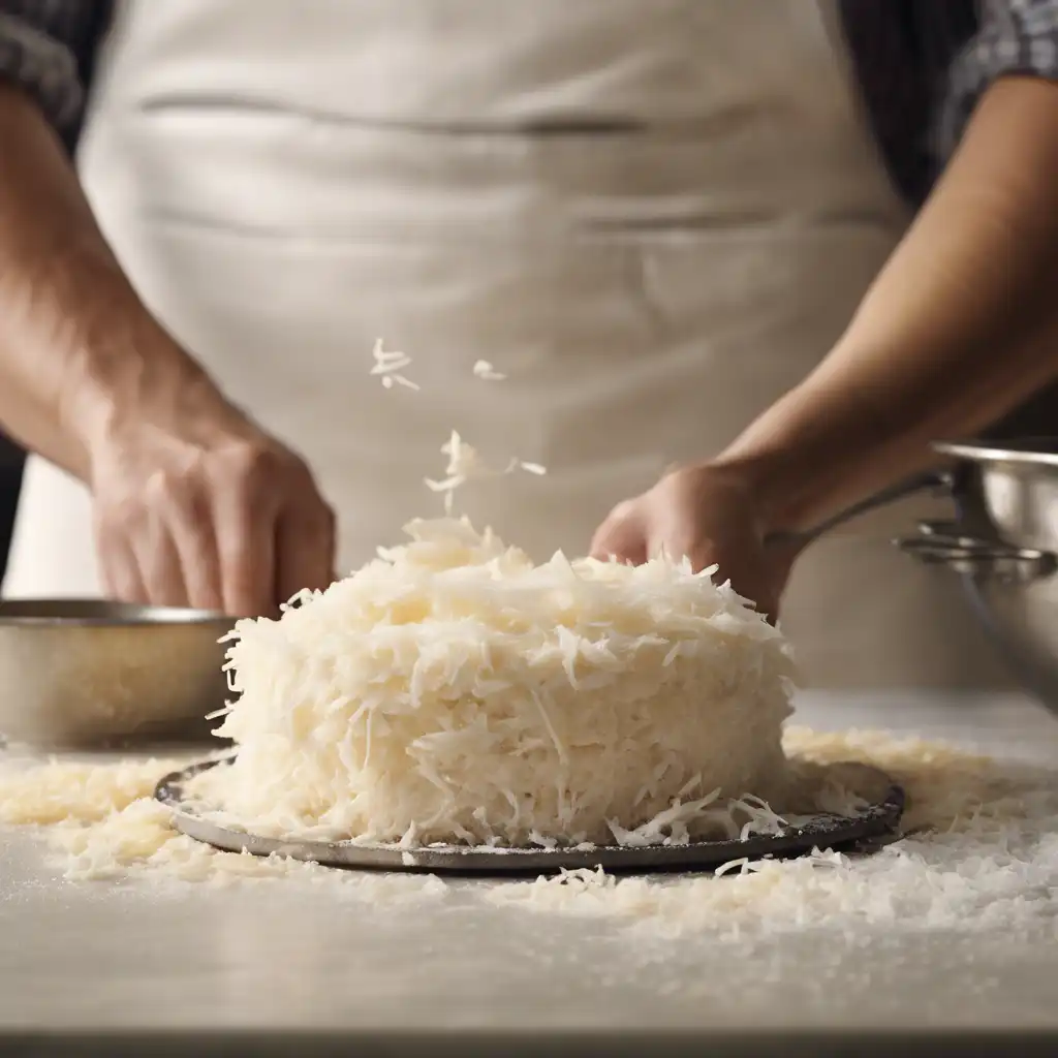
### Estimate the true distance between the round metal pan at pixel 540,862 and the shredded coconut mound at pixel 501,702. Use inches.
2.3 inches

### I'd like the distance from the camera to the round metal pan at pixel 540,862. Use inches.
33.0 inches

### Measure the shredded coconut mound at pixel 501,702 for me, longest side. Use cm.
19.0 centimetres

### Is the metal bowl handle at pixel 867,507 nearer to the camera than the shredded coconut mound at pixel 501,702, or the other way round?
the shredded coconut mound

